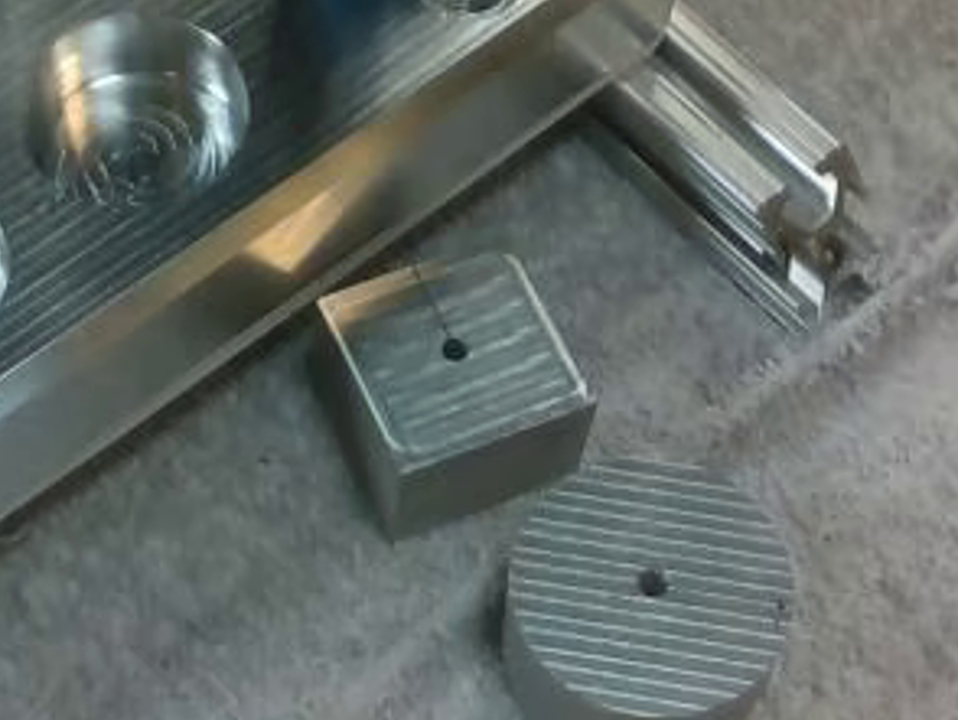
**Edge to edge, how wide is the metal block at (x=461, y=399)?
[a] 27 millimeters [b] 43 millimeters**
b

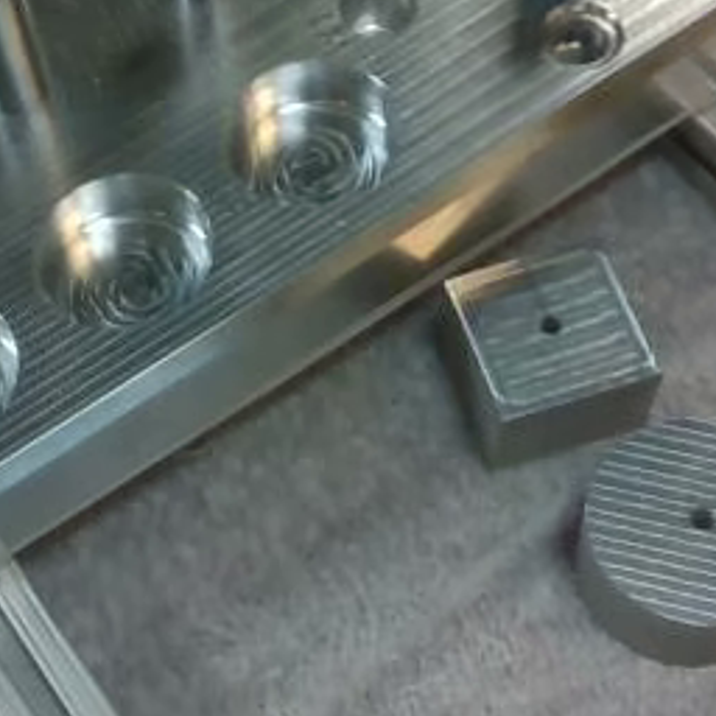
**Edge to edge, how wide is the square metal block at (x=552, y=362)?
[a] 22 millimeters [b] 44 millimeters**
b

